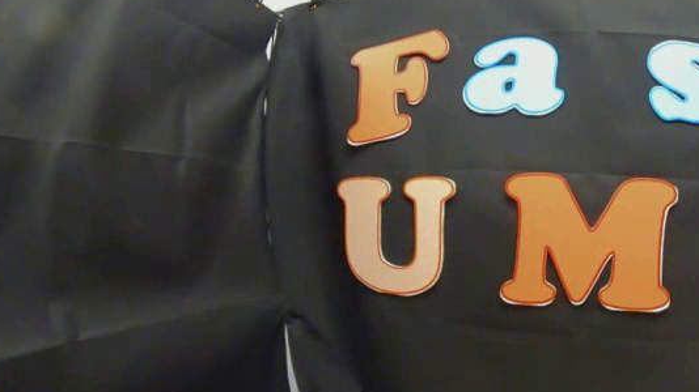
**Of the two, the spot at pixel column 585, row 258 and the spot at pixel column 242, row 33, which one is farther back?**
the spot at pixel column 242, row 33

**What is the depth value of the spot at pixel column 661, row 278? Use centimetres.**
~65.5 centimeters

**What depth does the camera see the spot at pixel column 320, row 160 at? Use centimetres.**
~117.9 centimeters

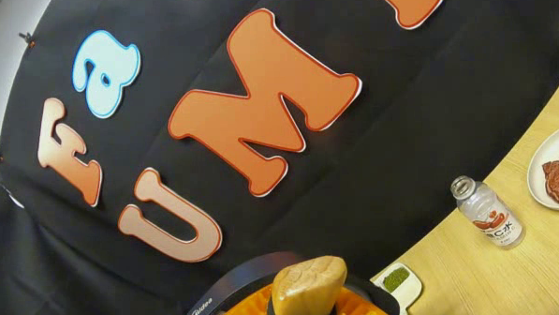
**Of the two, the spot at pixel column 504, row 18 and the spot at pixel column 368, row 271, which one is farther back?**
the spot at pixel column 368, row 271

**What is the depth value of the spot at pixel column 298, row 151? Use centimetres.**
~67.3 centimeters

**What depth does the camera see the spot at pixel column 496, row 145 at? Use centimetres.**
~60.1 centimeters

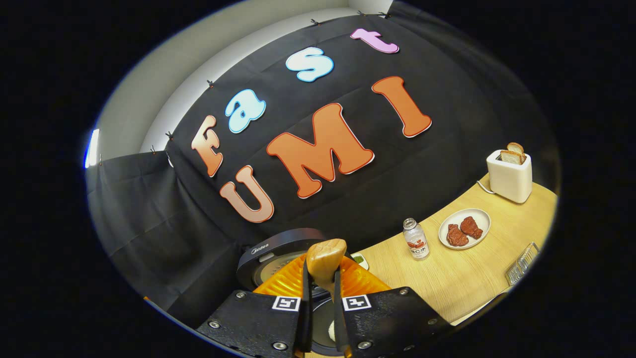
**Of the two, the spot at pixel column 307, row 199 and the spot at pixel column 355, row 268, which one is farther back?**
the spot at pixel column 307, row 199

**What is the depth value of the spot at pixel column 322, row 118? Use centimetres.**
~59.6 centimeters

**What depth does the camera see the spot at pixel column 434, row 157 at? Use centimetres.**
~55.8 centimeters

